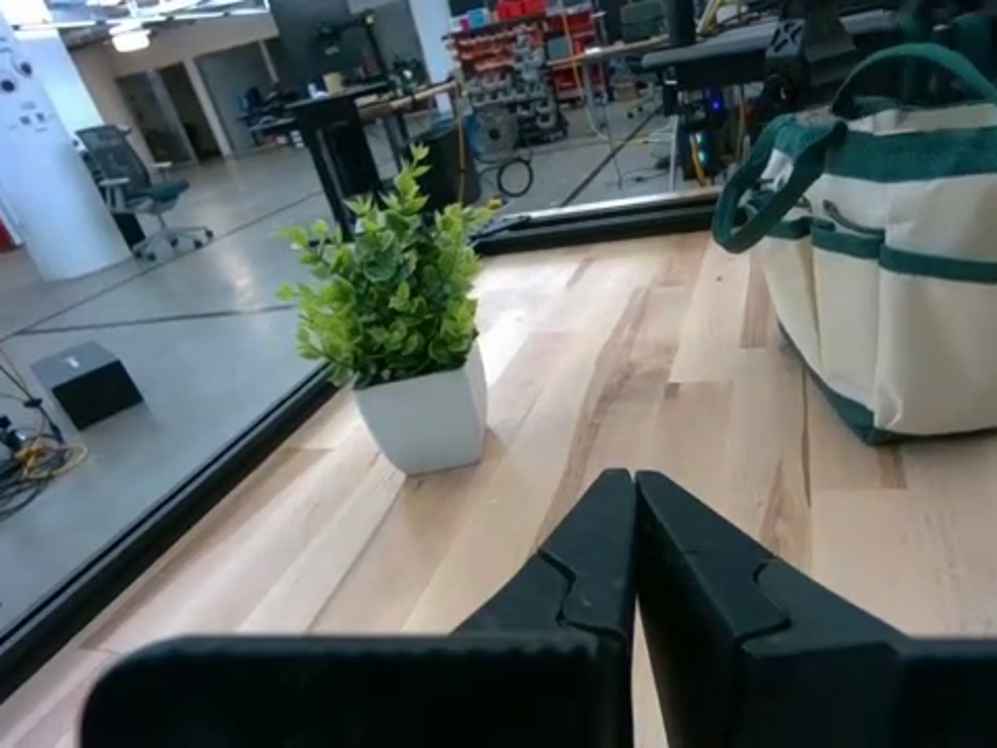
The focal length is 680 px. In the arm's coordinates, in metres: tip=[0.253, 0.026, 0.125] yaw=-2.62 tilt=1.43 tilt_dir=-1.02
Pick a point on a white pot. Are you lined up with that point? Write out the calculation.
White pot: at (422, 412)
Where the gripper would land if lowered straight down: below the picture
Error right in the picture: about -0.119 m
Error up in the picture: about 0.231 m
Picture right, in the arm's axes = (cos(yaw), sin(yaw)) = (cos(-2.62), sin(-2.62)) = (-0.867, -0.498)
Picture up, in the arm's axes = (-sin(yaw), cos(yaw)) = (0.498, -0.867)
Move = error right * picture right + error up * picture up = -0.119 * (-0.867, -0.498) + 0.231 * (0.498, -0.867) = (0.218, -0.141) m
Goal = tip + move = (0.253, 0.026) + (0.218, -0.141) = (0.471, -0.115) m
Distance to move = sqrt(0.218^2 + (-0.141)^2) = 0.260 m
Lined up (within 0.02 m)? 0.260 >= 0.02, so no
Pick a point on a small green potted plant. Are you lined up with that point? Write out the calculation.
Small green potted plant: at (389, 304)
Where the gripper would land if lowered straight down: below the picture
Error right in the picture: about -0.116 m
Error up in the picture: about 0.234 m
Picture right, in the arm's axes = (cos(yaw), sin(yaw)) = (cos(-2.62), sin(-2.62)) = (-0.867, -0.498)
Picture up, in the arm's axes = (-sin(yaw), cos(yaw)) = (0.498, -0.867)
Move = error right * picture right + error up * picture up = -0.116 * (-0.867, -0.498) + 0.234 * (0.498, -0.867) = (0.217, -0.145) m
Goal = tip + move = (0.253, 0.026) + (0.217, -0.145) = (0.470, -0.119) m
Distance to move = sqrt(0.217^2 + (-0.145)^2) = 0.261 m
Lined up (within 0.02 m)? 0.261 >= 0.02, so no
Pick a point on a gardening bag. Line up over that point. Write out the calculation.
Gardening bag: at (921, 227)
Where the gripper would land if lowered straight down: below the picture
Error right in the picture: about 0.127 m
Error up in the picture: about 0.183 m
Picture right, in the arm's axes = (cos(yaw), sin(yaw)) = (cos(-2.62), sin(-2.62)) = (-0.867, -0.498)
Picture up, in the arm's axes = (-sin(yaw), cos(yaw)) = (0.498, -0.867)
Move = error right * picture right + error up * picture up = 0.127 * (-0.867, -0.498) + 0.183 * (0.498, -0.867) = (-0.019, -0.222) m
Goal = tip + move = (0.253, 0.026) + (-0.019, -0.222) = (0.234, -0.196) m
Distance to move = sqrt((-0.019)^2 + (-0.222)^2) = 0.223 m
Lined up already (within 0.02 m)? 0.223 >= 0.02, so no
